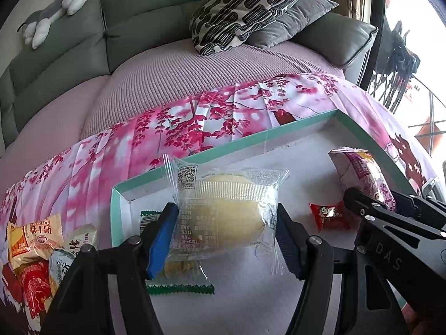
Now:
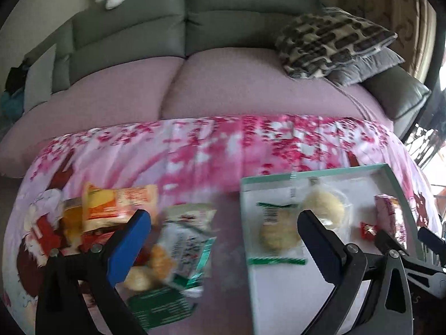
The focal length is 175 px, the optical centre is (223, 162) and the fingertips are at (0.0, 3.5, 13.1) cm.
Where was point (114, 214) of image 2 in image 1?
[25, 250]
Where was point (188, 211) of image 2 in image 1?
[76, 236]
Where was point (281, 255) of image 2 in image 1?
[174, 280]
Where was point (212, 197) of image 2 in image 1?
[99, 215]
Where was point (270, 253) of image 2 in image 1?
[159, 278]
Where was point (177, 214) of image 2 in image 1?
[70, 240]
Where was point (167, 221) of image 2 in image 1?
[53, 249]
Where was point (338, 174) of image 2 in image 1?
[258, 142]
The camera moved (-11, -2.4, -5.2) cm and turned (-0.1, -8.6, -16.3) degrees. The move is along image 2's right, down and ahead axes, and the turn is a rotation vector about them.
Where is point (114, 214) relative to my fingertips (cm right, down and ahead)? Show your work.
Match in image 1: (25, 250)
Lens distortion: too large to triangulate
Depth by eye ≈ 16.2 cm
Right of the camera ≈ -12.2 cm
Down from the camera ≈ 5.9 cm
Offset = (right, down, depth) - fingertips = (-12.2, 5.9, 16.2) - (0.0, 3.5, 13.1) = (-12.2, 2.4, 3.1) cm
Between the fingers? no
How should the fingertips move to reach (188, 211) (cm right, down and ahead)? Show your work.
Match in image 1: (76, 236)
Lens distortion: too large to triangulate
Depth by eye ≈ 19.5 cm
Right of the camera ≈ -4.0 cm
Down from the camera ≈ 5.8 cm
Offset = (right, down, depth) - fingertips = (-4.0, 5.8, 19.5) - (0.0, 3.5, 13.1) = (-4.0, 2.3, 6.4) cm
Between the fingers? no
